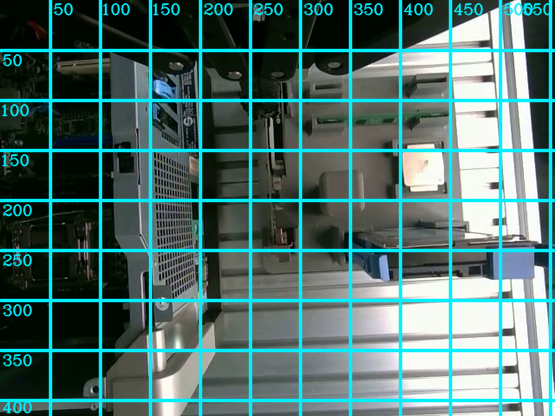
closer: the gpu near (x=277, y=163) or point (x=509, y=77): the gpu near (x=277, y=163)
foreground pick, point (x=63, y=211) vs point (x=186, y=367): point (x=186, y=367)
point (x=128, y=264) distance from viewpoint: 225 mm
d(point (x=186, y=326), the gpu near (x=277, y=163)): 156 mm
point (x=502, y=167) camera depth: 374 mm
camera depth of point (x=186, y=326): 276 mm
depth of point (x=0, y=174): 370 mm
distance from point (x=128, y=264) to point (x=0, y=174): 262 mm
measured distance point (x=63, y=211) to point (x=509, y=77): 512 mm
